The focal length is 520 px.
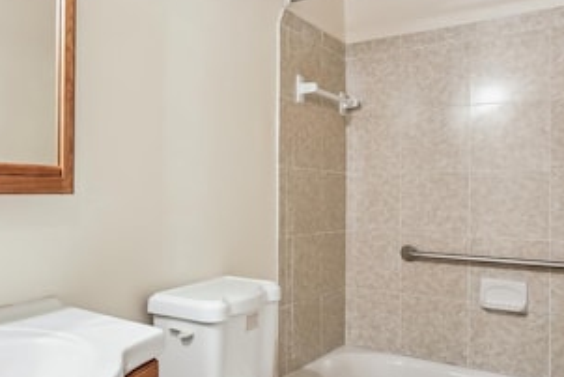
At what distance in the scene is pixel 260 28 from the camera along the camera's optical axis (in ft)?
7.02

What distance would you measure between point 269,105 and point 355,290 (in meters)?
1.13

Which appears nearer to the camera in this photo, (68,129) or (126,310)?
(68,129)

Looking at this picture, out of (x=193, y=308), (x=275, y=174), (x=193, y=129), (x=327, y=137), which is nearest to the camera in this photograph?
(x=193, y=308)

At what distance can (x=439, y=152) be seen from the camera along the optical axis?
2666 mm

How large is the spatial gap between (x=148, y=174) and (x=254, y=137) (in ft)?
2.08

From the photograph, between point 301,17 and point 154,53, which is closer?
point 154,53

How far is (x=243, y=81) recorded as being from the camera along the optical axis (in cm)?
202

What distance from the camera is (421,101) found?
271cm

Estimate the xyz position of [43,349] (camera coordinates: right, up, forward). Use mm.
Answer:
(-473, -323, 963)

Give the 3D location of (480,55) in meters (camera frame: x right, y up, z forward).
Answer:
(0.84, 0.59, 2.60)

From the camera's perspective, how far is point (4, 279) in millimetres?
1114

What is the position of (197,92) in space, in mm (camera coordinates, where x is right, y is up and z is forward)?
(-298, 328, 1765)

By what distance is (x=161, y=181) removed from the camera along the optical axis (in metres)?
1.61

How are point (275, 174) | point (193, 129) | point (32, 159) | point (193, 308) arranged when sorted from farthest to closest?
1. point (275, 174)
2. point (193, 129)
3. point (193, 308)
4. point (32, 159)

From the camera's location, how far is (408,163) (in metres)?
2.73

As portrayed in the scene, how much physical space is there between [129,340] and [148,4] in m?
1.03

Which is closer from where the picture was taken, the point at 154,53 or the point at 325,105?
the point at 154,53

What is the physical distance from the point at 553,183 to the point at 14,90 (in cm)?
218

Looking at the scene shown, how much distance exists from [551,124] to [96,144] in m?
1.94

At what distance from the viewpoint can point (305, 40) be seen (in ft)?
8.09

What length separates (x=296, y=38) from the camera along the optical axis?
7.83ft

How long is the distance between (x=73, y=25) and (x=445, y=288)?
2063 millimetres
